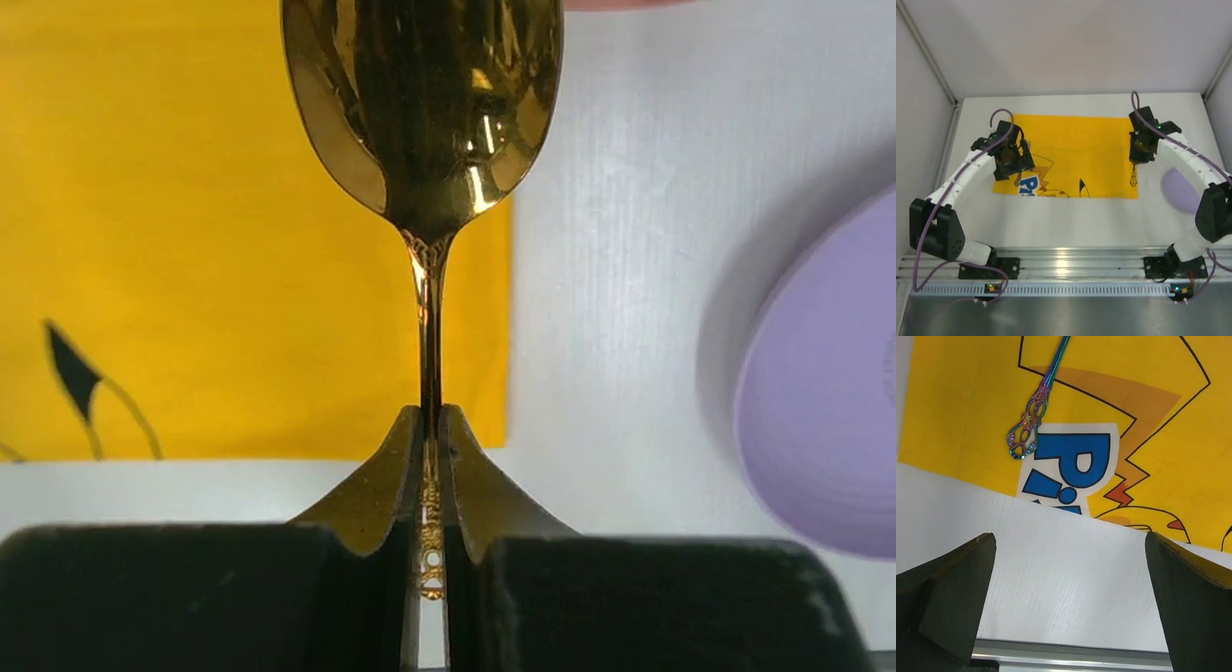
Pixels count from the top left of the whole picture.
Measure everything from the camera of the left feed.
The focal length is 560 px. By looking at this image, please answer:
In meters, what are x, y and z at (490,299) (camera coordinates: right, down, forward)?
(0.019, -0.016, 0.250)

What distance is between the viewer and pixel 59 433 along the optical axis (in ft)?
0.946

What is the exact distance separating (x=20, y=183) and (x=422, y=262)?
213 mm

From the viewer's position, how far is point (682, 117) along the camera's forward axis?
0.218 metres

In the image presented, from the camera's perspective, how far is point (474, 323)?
10.03 inches

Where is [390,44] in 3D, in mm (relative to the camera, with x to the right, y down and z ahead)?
(-10, -50, 97)

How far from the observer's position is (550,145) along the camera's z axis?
224 mm

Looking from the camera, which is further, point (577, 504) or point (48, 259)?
point (577, 504)

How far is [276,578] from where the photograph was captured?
32mm

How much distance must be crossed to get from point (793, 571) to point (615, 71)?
0.713 ft

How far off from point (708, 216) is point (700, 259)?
19mm

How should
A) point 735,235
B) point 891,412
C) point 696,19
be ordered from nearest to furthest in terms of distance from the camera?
point 696,19
point 735,235
point 891,412

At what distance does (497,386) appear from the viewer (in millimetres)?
268

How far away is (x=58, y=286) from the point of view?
0.254m

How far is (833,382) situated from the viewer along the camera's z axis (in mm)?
263

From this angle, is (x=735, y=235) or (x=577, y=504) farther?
(x=577, y=504)

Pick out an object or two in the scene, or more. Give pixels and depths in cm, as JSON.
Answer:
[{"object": "purple plate", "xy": [834, 405], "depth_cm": 26.8}]

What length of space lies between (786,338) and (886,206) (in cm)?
6.5
